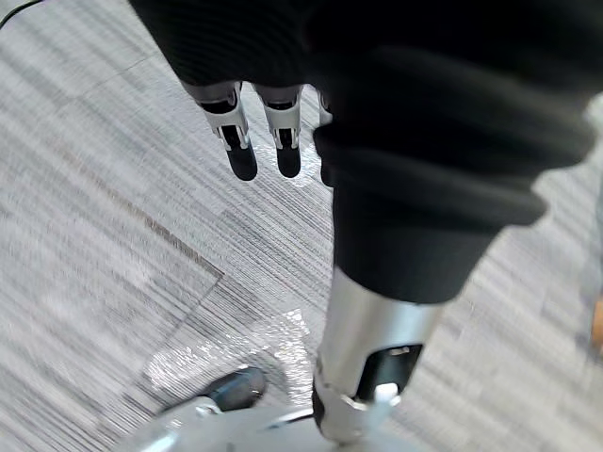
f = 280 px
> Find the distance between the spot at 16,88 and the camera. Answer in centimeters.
I'd estimate 52.6 centimeters.
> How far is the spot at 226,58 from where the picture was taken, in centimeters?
7.4 centimeters, roughly.
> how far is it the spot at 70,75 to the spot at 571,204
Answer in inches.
approx 49.0 inches
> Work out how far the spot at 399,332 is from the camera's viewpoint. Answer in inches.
Looks like 2.7 inches.
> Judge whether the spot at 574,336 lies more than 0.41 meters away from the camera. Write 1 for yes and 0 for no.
1
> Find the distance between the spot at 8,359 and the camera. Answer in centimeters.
Looks like 45.9 centimeters.
